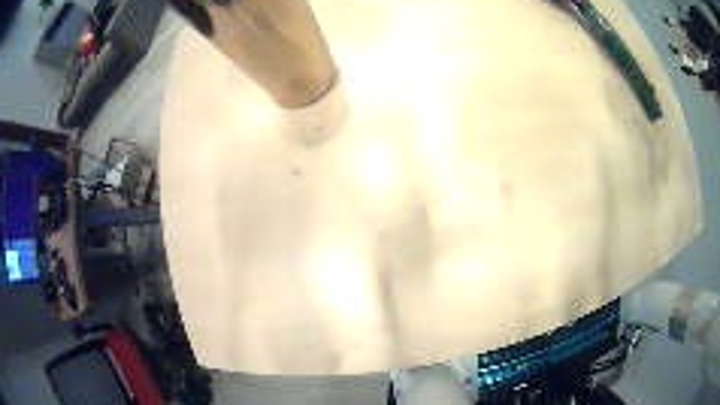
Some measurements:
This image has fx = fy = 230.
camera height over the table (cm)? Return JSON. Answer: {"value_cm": 28.0}
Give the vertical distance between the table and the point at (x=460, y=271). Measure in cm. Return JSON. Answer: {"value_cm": 0.0}
